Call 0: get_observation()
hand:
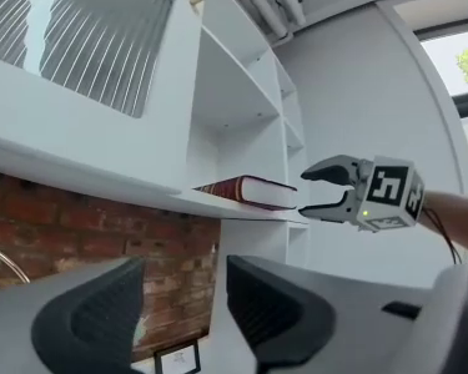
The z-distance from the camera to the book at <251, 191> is 0.33 m.
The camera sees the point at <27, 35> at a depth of 0.06 m.
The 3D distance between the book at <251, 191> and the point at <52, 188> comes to 0.41 m.
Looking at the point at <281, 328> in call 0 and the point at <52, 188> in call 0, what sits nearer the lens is the point at <281, 328> in call 0.
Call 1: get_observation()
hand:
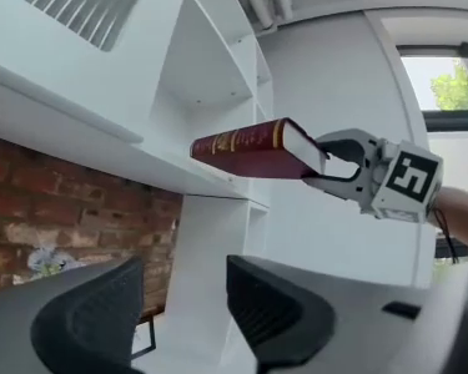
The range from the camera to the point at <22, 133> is 0.14 m.
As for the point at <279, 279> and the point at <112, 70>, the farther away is the point at <112, 70>.
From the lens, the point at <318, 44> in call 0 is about 1.20 m away.
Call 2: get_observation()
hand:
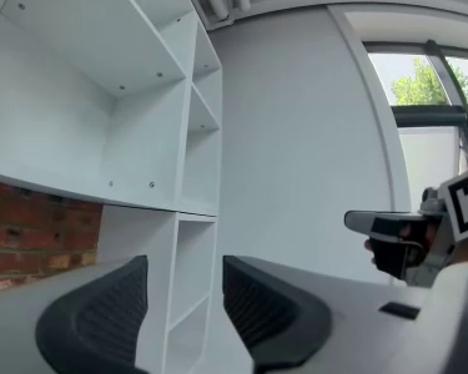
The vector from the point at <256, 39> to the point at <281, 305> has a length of 1.54 m.
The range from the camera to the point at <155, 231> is 0.37 m.
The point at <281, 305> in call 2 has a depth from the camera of 0.08 m.
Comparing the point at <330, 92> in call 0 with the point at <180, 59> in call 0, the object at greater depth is the point at <330, 92> in call 0.
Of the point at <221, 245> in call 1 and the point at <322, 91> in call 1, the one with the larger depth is the point at <322, 91> in call 1.
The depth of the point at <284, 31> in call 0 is 1.10 m.
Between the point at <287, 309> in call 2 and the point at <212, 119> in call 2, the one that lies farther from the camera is the point at <212, 119> in call 2.
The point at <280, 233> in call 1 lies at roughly 1.07 m from the camera.
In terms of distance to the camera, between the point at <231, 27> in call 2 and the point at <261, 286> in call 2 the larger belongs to the point at <231, 27> in call 2.
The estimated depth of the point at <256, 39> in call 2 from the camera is 1.14 m.
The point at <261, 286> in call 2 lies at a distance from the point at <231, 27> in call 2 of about 1.73 m.
